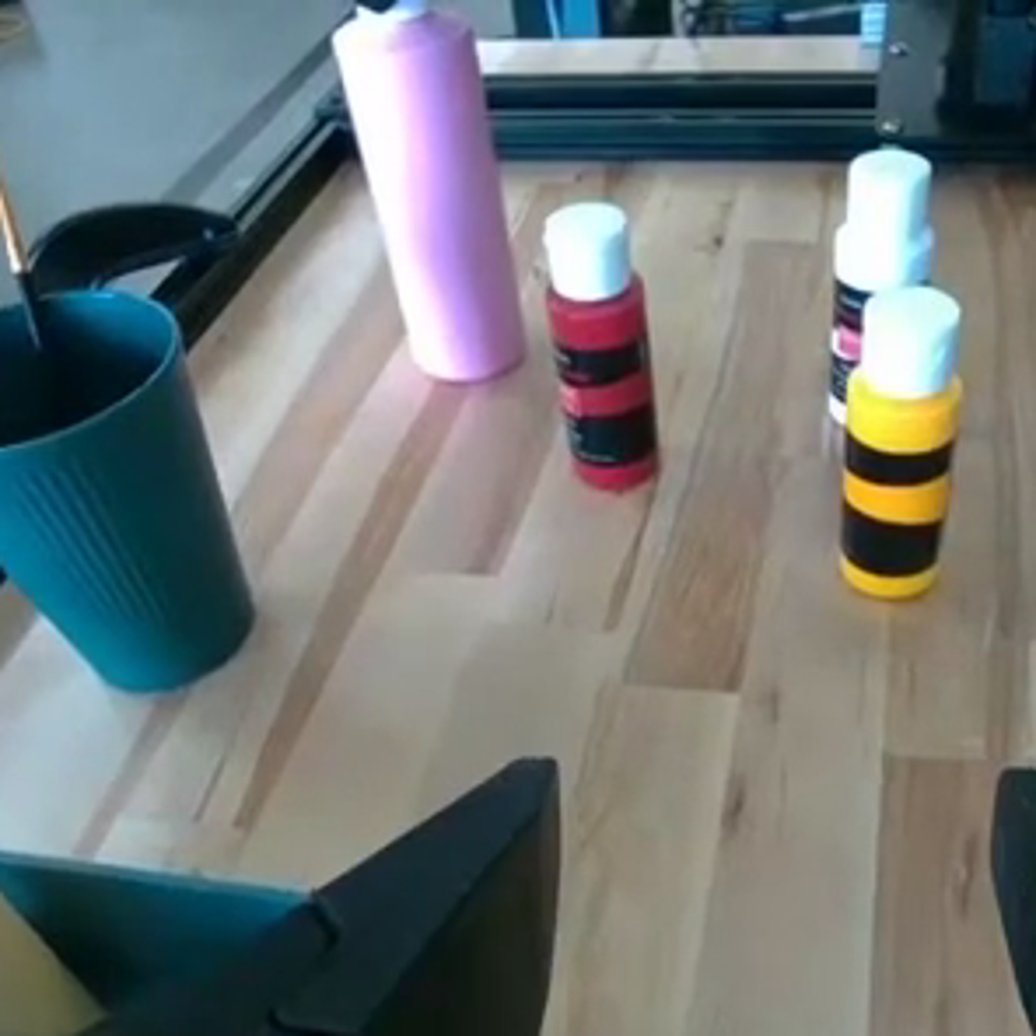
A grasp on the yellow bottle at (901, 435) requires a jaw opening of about 1.2 inches.
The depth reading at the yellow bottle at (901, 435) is 12.9 inches.
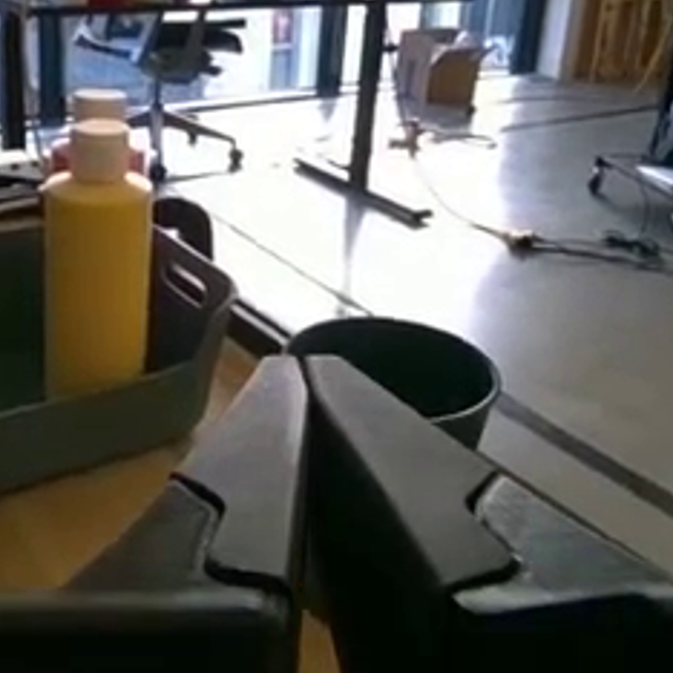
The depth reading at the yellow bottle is 16.5 inches.
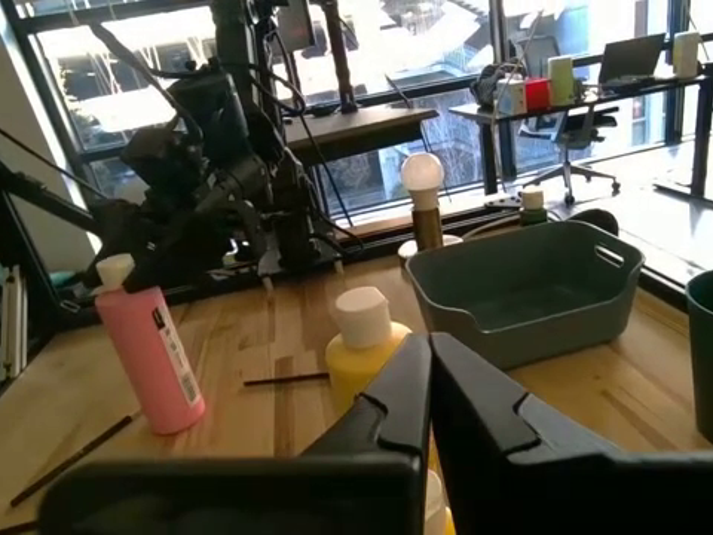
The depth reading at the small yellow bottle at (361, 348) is 9.7 inches.
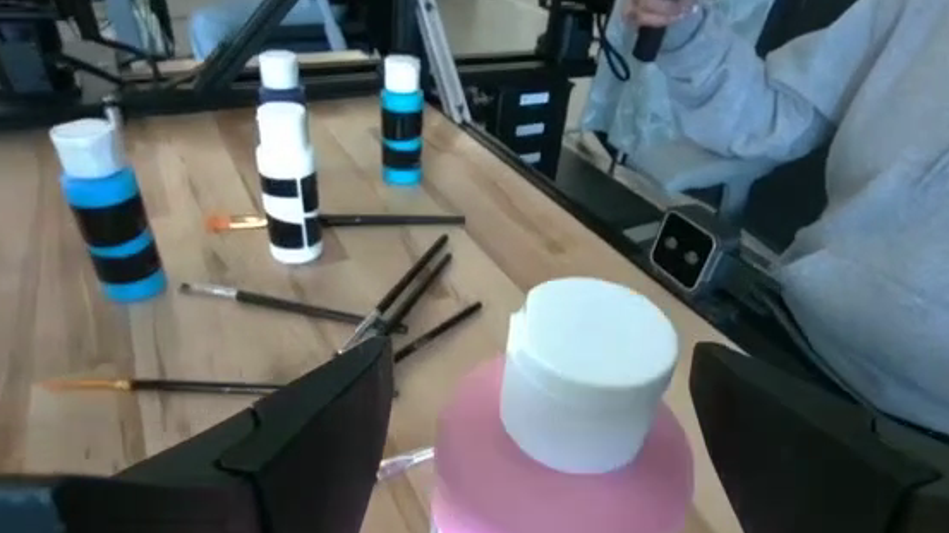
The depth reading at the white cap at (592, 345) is 3.4 inches.
